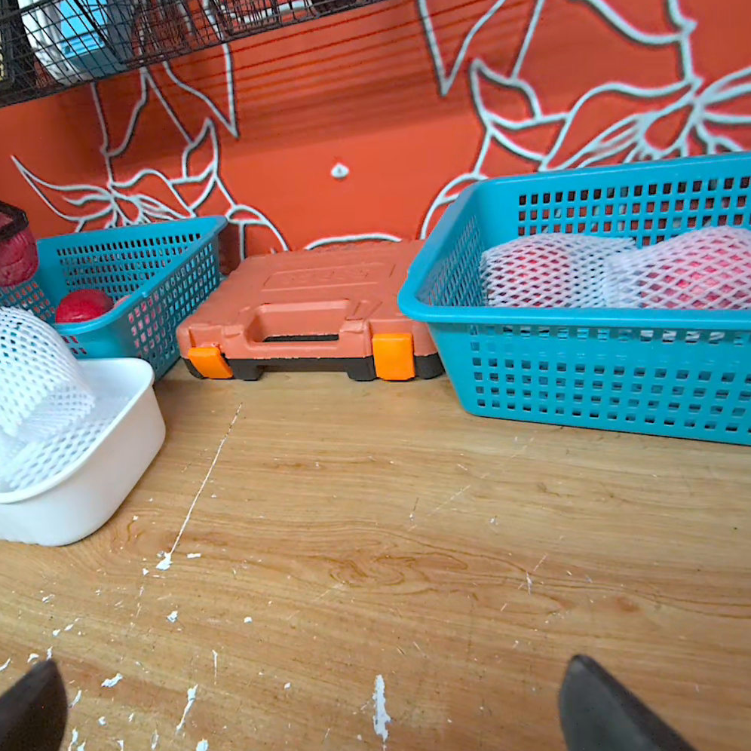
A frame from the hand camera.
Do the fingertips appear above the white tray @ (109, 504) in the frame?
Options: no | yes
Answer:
no
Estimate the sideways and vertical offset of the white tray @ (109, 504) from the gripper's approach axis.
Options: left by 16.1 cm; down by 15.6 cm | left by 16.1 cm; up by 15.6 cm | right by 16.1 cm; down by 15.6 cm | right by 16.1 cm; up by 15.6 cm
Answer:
left by 16.1 cm; down by 15.6 cm
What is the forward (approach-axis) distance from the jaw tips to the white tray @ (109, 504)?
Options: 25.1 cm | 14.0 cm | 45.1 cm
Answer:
25.1 cm
